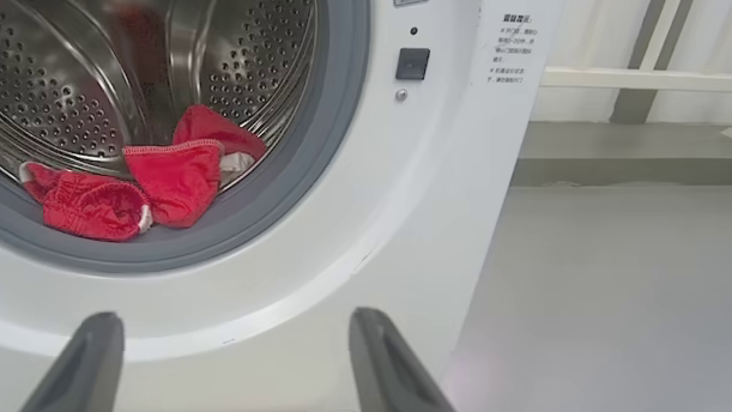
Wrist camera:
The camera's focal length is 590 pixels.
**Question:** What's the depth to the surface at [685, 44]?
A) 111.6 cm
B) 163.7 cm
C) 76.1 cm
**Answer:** B) 163.7 cm

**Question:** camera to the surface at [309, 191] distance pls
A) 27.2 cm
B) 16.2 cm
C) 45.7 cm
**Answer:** C) 45.7 cm

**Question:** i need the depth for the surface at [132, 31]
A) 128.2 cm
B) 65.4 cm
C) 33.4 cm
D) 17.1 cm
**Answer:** B) 65.4 cm

